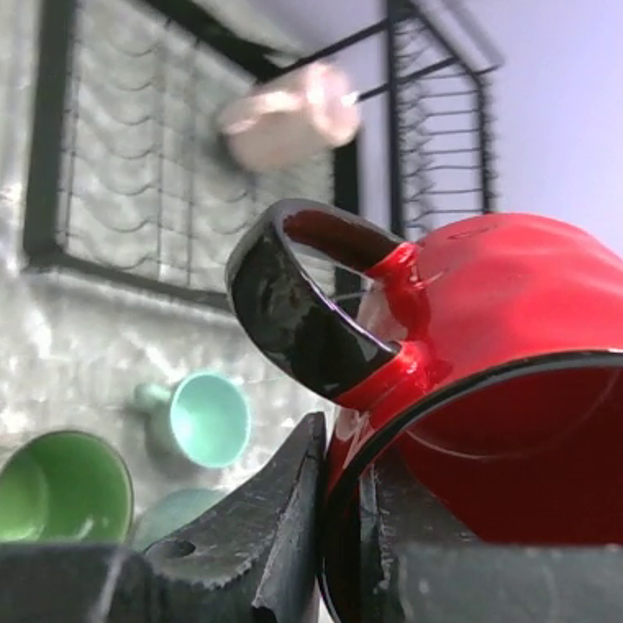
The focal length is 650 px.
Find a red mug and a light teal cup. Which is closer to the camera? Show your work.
Red mug: at (559, 405), depth: about 17.1 cm
Light teal cup: at (199, 417), depth: about 62.2 cm
Compare the depths: 17.1 < 62.2
Closer to the camera: red mug
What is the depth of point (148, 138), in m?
0.625
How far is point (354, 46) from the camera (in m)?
0.931
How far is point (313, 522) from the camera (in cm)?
8.7
